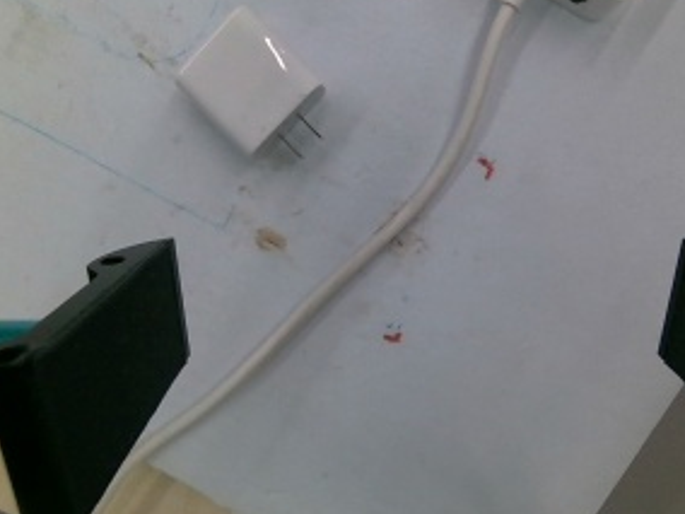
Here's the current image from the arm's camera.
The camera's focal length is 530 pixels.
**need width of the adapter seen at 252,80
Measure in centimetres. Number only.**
5.0

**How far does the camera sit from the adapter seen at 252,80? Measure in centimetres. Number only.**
22.7

